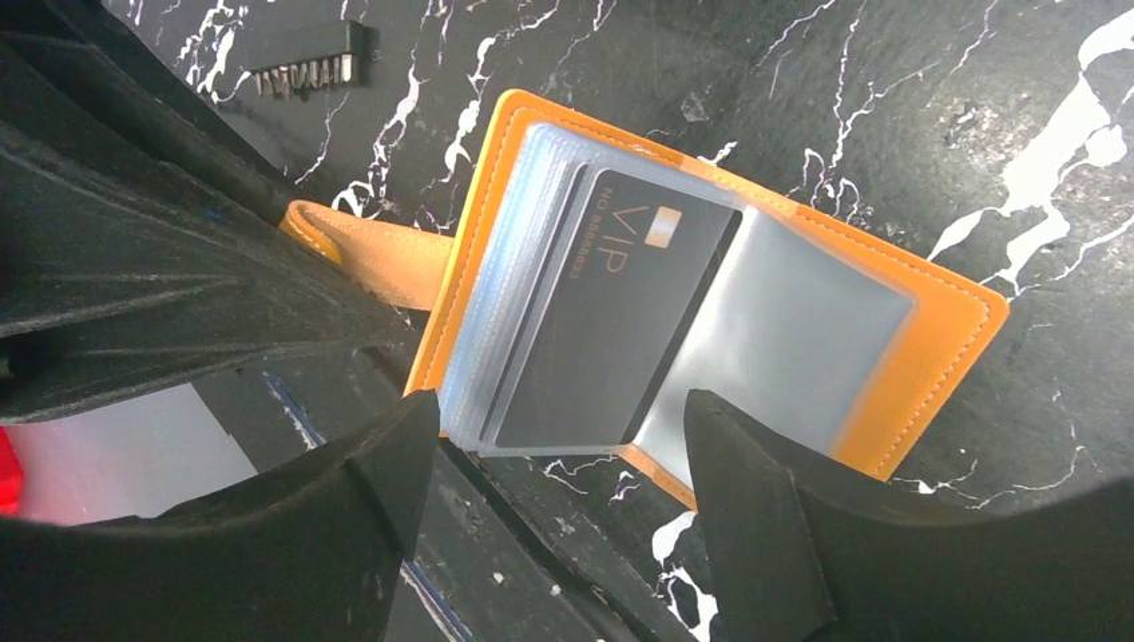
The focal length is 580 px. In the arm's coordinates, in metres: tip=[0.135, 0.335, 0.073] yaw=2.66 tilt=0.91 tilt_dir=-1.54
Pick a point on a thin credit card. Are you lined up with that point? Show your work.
Thin credit card: at (655, 234)
Where the gripper would land if lowered vertically: (614, 380)
Offset right in the picture ≈ 0.015 m
Offset up in the picture ≈ 0.043 m
Picture right, in the arm's axes = (cos(yaw), sin(yaw)) = (cos(2.66), sin(2.66)) = (-0.886, 0.463)
Picture up, in the arm's axes = (-sin(yaw), cos(yaw)) = (-0.463, -0.886)
Move = offset right * picture right + offset up * picture up = 0.015 * (-0.886, 0.463) + 0.043 * (-0.463, -0.886) = (-0.033, -0.031) m
Goal = tip + move = (0.135, 0.335) + (-0.033, -0.031) = (0.102, 0.304) m
Length of the move = sqrt((-0.033)^2 + (-0.031)^2) = 0.045 m
Lined up (within 0.02 m)? 0.045 >= 0.02, so no
